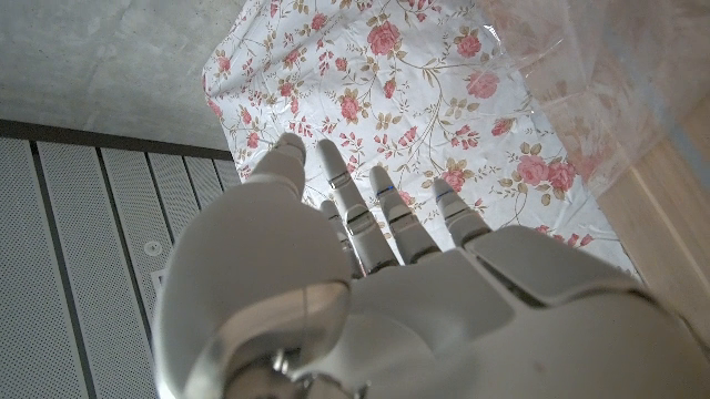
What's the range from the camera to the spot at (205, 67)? It's 40.7 inches away.
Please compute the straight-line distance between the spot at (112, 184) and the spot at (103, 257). About 13.8 inches apart.
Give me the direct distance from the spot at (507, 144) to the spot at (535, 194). Somewhere around 4.4 inches.
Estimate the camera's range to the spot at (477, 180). Estimated at 22.2 inches.
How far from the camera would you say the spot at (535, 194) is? That's 20.1 inches.
